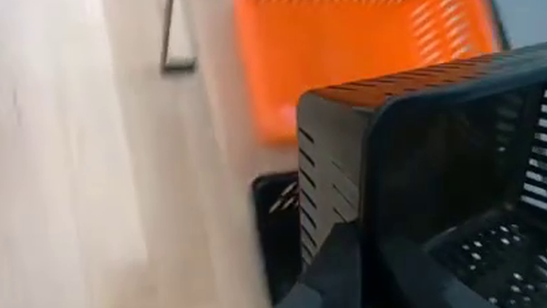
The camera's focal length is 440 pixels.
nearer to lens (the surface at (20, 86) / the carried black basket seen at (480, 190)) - The carried black basket seen at (480, 190).
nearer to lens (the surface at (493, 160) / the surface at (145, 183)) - The surface at (493, 160).
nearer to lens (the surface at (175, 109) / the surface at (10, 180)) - The surface at (10, 180).
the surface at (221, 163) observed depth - 405 mm.
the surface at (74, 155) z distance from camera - 373 mm.
